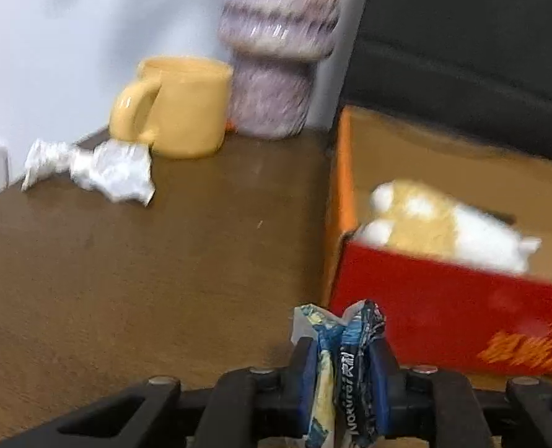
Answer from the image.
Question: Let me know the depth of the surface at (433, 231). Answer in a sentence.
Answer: The depth of the surface at (433, 231) is 10.4 inches.

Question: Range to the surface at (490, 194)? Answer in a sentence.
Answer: The estimated depth of the surface at (490, 194) from the camera is 16.2 inches.

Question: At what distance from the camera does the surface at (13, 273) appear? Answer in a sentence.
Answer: The picture puts the surface at (13, 273) at a depth of 9.8 inches.

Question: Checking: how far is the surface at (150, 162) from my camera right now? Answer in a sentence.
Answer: The estimated depth of the surface at (150, 162) from the camera is 16.3 inches.

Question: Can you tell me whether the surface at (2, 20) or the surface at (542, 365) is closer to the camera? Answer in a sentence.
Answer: Depth-wise, of the surface at (2, 20) and the surface at (542, 365), the nearer is the surface at (542, 365).

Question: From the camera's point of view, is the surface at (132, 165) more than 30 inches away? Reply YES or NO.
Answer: NO.

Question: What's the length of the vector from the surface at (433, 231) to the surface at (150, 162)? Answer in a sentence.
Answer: A straight line from the surface at (433, 231) to the surface at (150, 162) would be 10.4 inches long.

